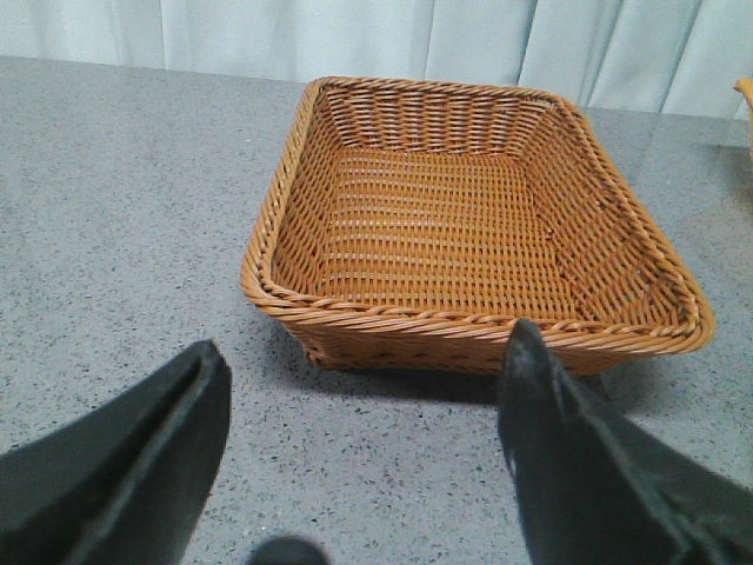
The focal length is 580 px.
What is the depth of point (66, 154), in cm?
50.9
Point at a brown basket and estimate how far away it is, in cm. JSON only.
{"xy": [438, 212], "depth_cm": 46.1}
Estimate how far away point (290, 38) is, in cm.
69.1
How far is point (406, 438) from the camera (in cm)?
29.4
